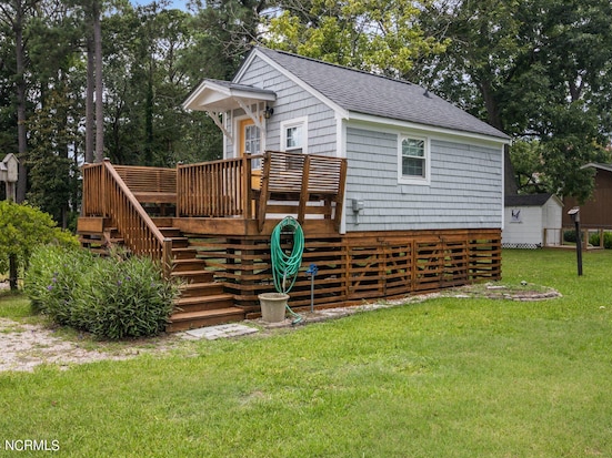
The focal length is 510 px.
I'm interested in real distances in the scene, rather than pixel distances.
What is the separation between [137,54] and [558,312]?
25822 mm

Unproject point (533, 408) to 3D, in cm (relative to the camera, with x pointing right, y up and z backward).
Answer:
(169, -133, -376)

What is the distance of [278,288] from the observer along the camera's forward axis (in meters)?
7.45

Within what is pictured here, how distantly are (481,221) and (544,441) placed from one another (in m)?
8.58

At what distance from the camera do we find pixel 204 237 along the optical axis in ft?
27.4

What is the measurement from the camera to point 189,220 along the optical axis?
8334 mm

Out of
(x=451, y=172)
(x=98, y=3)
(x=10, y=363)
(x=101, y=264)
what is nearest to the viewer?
(x=10, y=363)

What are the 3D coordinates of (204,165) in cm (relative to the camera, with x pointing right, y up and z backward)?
(-161, 101, -822)

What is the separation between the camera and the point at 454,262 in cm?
1074

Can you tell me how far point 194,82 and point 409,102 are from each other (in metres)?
16.9

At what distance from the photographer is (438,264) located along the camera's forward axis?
10.3 m

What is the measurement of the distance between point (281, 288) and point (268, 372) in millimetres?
3021

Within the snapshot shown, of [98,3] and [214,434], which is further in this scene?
[98,3]

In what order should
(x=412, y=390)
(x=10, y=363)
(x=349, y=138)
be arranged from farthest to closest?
(x=349, y=138) → (x=10, y=363) → (x=412, y=390)

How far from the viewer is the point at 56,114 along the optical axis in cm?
2602

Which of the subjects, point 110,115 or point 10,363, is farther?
point 110,115

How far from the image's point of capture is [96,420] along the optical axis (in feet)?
11.6

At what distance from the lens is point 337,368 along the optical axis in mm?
4782

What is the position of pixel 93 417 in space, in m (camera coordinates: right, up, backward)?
(-1.48, -1.32, -3.61)

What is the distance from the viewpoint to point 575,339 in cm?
589

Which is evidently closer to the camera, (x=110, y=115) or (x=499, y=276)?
(x=499, y=276)

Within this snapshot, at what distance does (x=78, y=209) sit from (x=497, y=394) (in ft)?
93.2

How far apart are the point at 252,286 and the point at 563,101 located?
68.5ft
